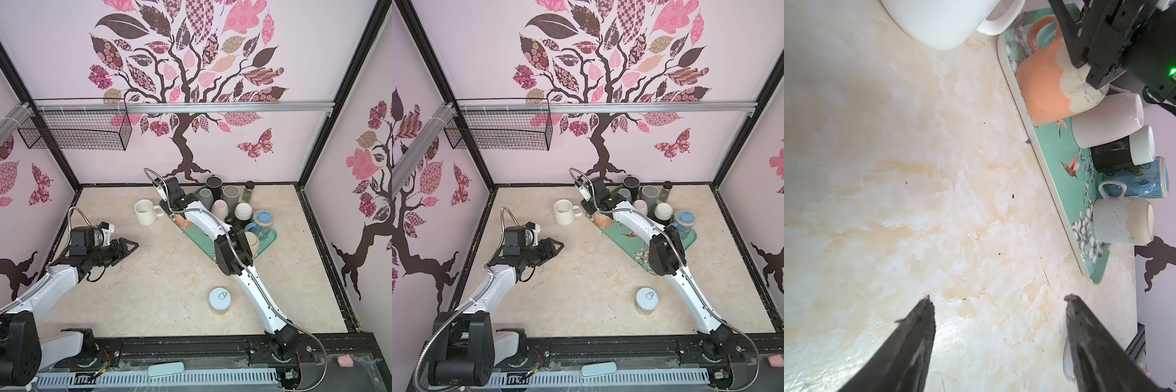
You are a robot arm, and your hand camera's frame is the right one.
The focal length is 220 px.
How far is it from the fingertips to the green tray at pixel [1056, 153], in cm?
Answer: 30.1 cm.
